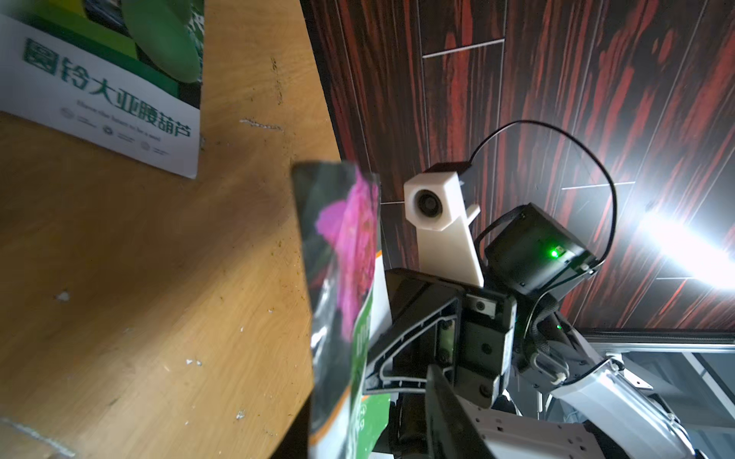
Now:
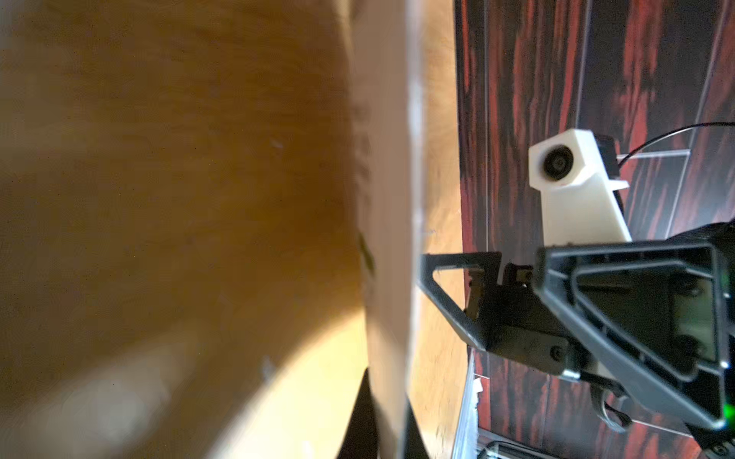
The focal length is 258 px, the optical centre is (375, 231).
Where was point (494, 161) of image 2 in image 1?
[356, 63]
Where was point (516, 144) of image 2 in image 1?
[372, 42]
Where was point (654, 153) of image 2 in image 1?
[480, 41]
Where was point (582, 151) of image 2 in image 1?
moved
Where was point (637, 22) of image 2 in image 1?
out of view
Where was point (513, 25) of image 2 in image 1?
out of view
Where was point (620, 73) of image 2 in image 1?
out of view
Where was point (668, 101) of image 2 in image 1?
out of view
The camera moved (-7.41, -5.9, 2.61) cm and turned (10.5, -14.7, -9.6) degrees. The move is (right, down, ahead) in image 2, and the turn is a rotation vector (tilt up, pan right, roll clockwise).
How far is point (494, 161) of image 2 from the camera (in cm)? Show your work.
Same point in image 1: (356, 63)
Lens distortion: small, but non-square pixels can throw off triangulation
Depth ≈ 40.6 cm
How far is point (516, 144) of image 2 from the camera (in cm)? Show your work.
Same point in image 1: (372, 42)
Lens distortion: small, but non-square pixels can throw off triangulation
Depth ≈ 38.4 cm
